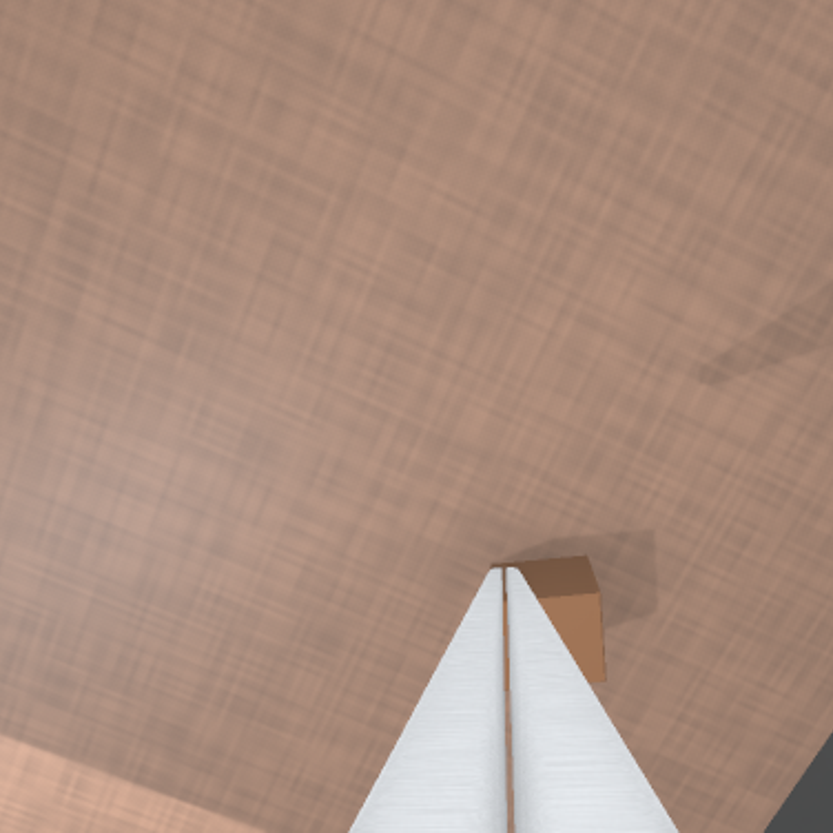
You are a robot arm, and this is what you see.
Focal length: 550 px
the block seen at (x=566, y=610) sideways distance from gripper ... 2.0 centimetres right
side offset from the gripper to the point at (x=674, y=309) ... 5.8 centimetres right
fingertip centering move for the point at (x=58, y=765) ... 17.4 centimetres left and 12.1 centimetres down
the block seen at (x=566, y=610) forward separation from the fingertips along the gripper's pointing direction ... 4.8 centimetres
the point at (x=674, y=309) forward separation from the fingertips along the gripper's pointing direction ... 7.6 centimetres
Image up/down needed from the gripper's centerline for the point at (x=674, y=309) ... up
